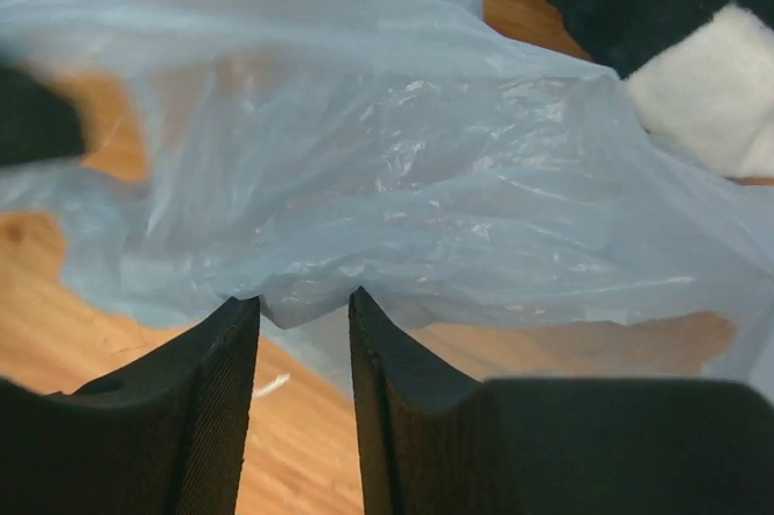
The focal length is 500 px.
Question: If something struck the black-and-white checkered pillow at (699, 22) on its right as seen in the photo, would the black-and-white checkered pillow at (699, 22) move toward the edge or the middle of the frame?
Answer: the middle

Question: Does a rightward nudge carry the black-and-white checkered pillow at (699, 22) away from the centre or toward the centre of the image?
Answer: away from the centre

